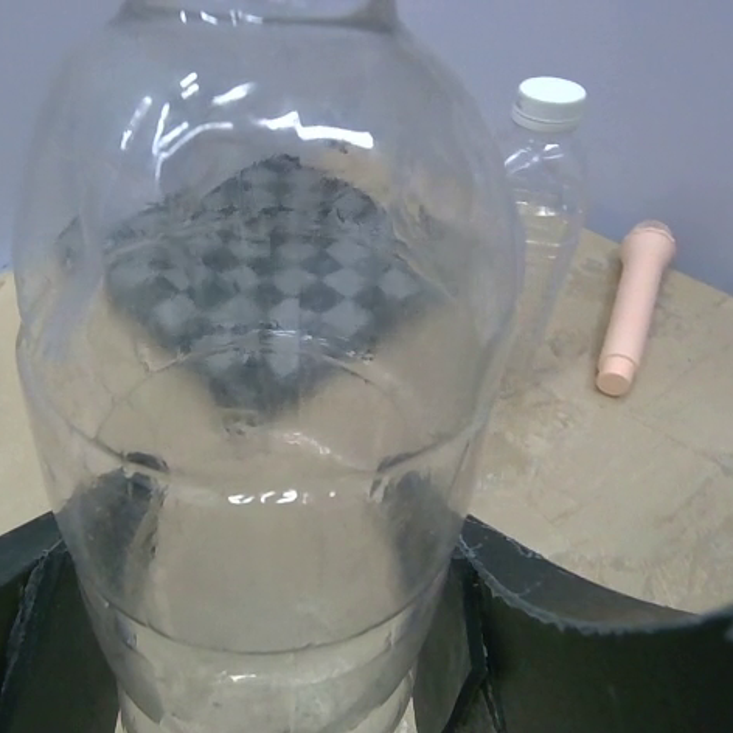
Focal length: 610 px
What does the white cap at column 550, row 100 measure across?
about 0.037 meters
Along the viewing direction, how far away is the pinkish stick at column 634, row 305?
about 0.529 meters
